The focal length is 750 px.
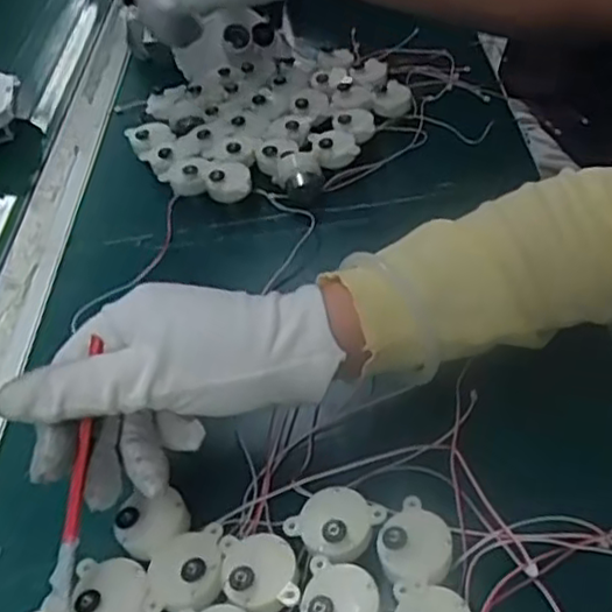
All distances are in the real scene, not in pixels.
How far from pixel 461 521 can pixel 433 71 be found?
40.8 centimetres

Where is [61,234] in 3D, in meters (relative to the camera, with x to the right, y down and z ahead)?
(-0.176, -0.052, 0.564)

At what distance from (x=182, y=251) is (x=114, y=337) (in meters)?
0.209

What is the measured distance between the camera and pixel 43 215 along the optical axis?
585 mm

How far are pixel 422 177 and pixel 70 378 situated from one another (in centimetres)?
31.9

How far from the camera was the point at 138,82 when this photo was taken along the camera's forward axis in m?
0.685

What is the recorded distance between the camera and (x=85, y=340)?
0.328m

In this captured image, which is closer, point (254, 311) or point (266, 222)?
point (254, 311)

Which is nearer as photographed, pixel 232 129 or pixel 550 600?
pixel 550 600

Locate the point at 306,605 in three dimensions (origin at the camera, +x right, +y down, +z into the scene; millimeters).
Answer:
(1, 123, 314)

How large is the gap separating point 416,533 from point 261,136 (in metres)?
0.339

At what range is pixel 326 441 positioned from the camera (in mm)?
406

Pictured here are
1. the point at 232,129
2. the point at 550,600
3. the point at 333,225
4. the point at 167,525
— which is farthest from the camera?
the point at 232,129

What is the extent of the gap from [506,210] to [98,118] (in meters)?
0.430

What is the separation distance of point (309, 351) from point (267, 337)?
0.063 feet

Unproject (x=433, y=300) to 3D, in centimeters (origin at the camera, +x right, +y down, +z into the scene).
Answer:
(6.0, -0.3, 35.2)

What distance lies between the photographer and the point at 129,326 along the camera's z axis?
325mm

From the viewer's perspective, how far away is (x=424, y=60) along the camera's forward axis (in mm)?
639

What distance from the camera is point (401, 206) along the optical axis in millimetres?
532

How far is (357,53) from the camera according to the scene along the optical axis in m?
0.653

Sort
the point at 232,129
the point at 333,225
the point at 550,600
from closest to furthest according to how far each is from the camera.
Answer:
the point at 550,600, the point at 333,225, the point at 232,129

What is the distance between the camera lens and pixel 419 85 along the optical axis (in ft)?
1.985

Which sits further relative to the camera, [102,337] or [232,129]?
[232,129]
